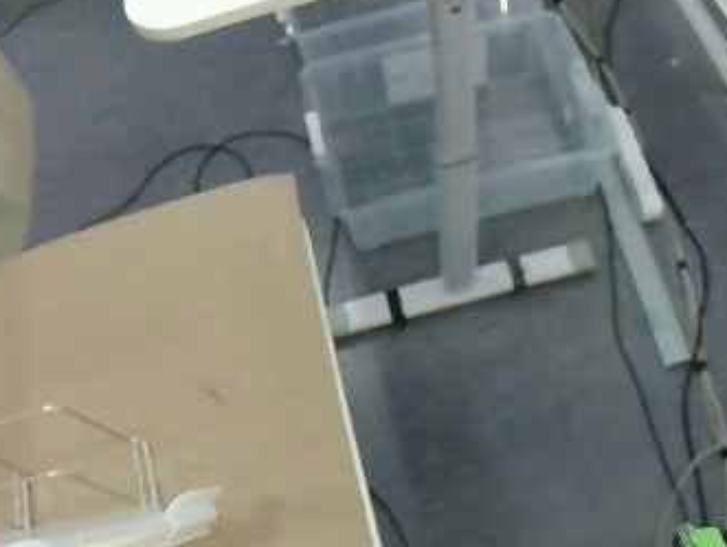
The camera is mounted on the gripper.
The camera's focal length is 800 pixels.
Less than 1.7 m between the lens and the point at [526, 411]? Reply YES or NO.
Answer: YES
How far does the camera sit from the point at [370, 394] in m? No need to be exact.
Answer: around 1.4 m
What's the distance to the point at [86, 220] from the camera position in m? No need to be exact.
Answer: around 1.6 m
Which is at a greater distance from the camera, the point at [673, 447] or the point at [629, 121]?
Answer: the point at [629, 121]
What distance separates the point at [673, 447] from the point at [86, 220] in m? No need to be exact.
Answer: around 1.2 m
